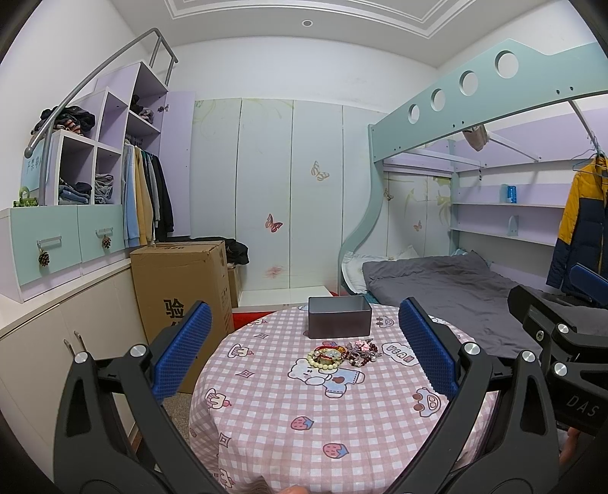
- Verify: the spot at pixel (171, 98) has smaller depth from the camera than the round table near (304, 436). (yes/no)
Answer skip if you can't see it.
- No.
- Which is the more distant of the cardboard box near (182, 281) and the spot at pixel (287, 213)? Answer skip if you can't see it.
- The spot at pixel (287, 213).
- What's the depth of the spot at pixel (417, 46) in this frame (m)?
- 1.5 meters.
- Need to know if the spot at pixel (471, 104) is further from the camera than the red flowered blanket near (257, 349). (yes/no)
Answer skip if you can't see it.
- skip
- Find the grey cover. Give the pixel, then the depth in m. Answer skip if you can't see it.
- (448, 281), 1.3 meters
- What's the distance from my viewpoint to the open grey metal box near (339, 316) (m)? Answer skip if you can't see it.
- 0.5 meters.
